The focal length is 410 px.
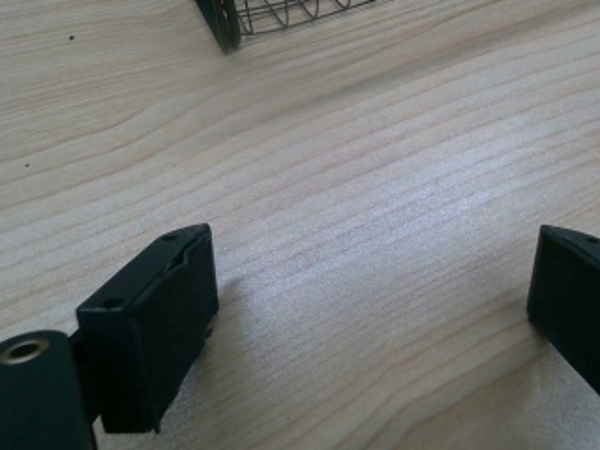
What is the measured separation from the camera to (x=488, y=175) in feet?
0.389

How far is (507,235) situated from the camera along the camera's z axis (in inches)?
4.28

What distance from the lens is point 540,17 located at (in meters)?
0.151

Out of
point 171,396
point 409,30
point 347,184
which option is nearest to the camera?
point 171,396

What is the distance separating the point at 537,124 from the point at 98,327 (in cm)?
13.4

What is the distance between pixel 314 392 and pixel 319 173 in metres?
0.062

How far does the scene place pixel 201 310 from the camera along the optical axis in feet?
0.280

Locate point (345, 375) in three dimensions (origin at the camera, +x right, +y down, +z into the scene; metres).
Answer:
(0.011, 0.035, 0.095)

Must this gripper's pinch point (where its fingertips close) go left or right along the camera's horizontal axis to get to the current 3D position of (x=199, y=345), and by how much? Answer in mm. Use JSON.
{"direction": "left", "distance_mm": 41}

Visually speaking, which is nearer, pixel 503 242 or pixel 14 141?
pixel 503 242

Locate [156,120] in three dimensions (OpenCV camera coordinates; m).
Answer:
(-0.047, -0.034, 0.137)

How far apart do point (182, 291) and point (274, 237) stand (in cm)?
4.0

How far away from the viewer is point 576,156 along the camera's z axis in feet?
0.392

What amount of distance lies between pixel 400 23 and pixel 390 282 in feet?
0.348

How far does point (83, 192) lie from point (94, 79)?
0.158 ft

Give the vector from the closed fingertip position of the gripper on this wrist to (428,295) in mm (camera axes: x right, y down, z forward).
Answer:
(14, 11, -10)

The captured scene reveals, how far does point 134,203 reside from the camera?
0.122 meters

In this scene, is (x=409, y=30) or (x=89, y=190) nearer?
(x=89, y=190)

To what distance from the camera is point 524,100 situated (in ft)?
0.432

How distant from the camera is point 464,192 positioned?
11.6cm

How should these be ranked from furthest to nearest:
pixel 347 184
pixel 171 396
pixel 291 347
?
pixel 347 184
pixel 291 347
pixel 171 396

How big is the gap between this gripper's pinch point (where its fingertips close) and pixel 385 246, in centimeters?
0.6

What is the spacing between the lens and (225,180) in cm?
12.4

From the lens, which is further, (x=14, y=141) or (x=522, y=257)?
(x=14, y=141)

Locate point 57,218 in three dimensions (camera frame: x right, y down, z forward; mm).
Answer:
(-69, -2, 122)

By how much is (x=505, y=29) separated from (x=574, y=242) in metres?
0.112

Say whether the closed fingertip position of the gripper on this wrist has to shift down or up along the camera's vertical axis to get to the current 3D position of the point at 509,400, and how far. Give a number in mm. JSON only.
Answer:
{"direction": "down", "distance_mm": 33}
